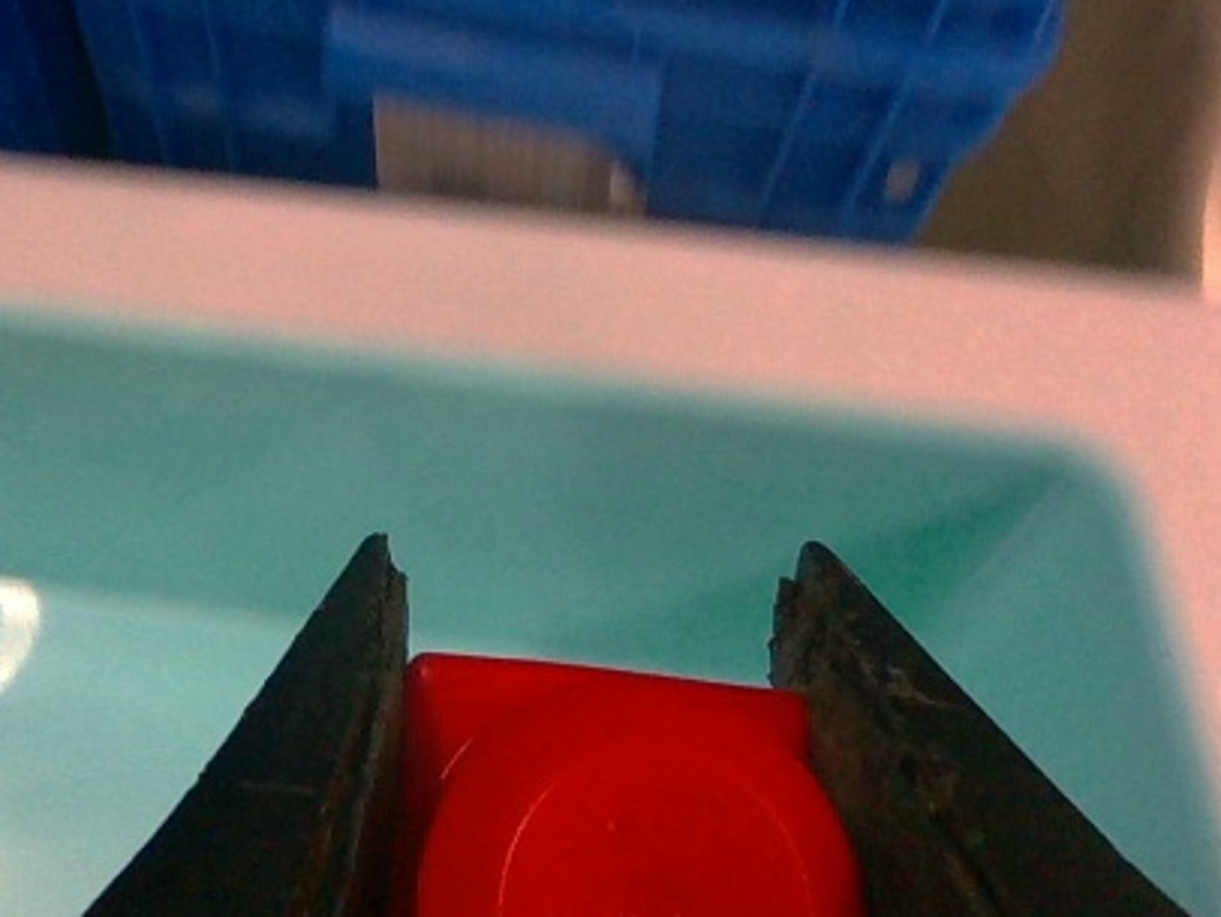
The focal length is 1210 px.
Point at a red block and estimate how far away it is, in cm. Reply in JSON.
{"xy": [615, 831], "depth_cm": 7.0}
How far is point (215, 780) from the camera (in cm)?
7.2
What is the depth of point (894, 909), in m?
0.070
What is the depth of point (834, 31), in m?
0.347
